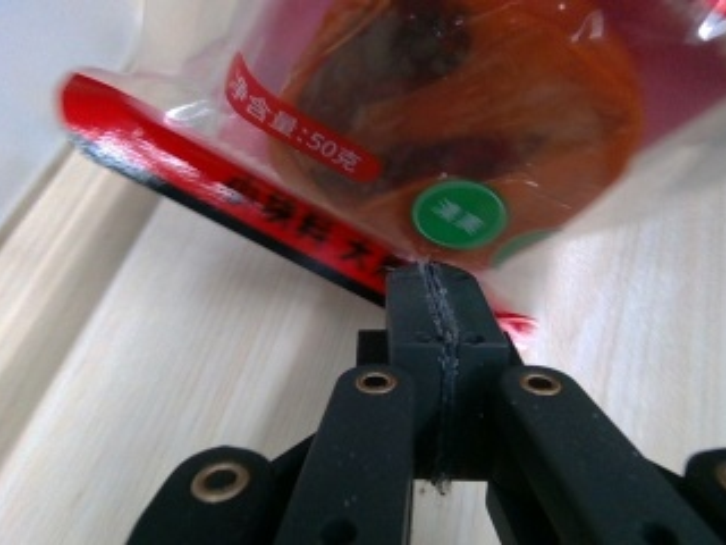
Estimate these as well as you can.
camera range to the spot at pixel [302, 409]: 12 cm
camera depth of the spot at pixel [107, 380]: 12 cm
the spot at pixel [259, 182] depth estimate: 10 cm
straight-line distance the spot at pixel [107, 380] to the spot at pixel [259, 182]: 6 cm
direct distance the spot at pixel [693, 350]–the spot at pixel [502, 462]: 9 cm
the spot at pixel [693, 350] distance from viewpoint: 13 cm
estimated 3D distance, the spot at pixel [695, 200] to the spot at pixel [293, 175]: 13 cm
